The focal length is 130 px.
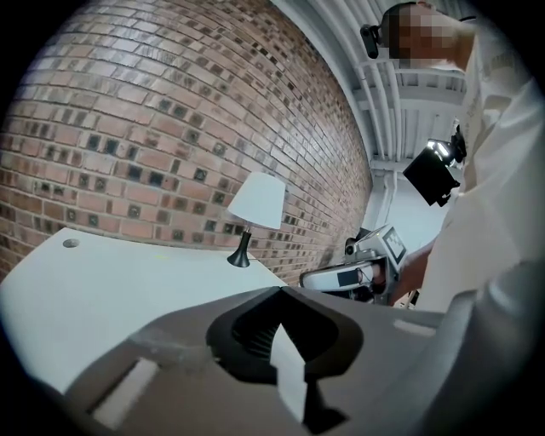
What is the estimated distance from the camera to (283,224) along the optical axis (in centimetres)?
76.9

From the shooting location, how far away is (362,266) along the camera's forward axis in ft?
0.51

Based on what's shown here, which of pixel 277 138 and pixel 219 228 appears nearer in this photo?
pixel 219 228

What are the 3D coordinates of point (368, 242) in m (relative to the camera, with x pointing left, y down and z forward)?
(-0.152, 0.036, 0.180)

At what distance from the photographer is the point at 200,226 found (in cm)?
45.8

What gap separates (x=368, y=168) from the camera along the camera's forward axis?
185.8cm

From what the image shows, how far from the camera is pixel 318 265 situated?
1331mm

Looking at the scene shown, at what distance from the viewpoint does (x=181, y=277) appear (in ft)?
0.94

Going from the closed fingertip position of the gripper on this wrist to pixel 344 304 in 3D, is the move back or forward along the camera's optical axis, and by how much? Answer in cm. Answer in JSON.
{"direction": "back", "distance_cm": 4.1}

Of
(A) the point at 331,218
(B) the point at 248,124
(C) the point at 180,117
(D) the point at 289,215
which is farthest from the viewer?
(A) the point at 331,218

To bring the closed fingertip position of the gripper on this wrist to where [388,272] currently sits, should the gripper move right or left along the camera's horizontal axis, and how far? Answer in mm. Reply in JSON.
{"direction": "right", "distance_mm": 151}

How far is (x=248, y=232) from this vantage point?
490 mm

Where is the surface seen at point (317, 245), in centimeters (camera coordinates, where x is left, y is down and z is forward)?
(-40.4, 24.5, 116.9)

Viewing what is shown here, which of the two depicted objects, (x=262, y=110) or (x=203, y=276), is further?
(x=262, y=110)

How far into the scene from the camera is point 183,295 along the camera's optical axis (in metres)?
0.23

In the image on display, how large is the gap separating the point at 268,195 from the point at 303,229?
22.76 inches

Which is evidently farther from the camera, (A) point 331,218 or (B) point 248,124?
(A) point 331,218

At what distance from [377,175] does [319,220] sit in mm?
2484

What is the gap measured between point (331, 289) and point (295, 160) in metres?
0.69

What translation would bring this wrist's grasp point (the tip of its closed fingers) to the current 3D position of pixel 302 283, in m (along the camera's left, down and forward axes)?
(-0.030, 0.032, 0.051)

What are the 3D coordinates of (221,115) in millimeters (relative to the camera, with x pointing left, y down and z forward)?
(196, -391, 382)

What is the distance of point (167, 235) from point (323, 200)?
102.8 centimetres

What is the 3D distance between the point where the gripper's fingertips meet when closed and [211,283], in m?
0.31

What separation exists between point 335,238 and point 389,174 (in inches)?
82.20

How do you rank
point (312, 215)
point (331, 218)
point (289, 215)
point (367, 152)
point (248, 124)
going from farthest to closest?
point (367, 152)
point (331, 218)
point (312, 215)
point (289, 215)
point (248, 124)

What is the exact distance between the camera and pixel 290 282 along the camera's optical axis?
3.373ft

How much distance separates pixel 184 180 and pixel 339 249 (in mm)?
1926
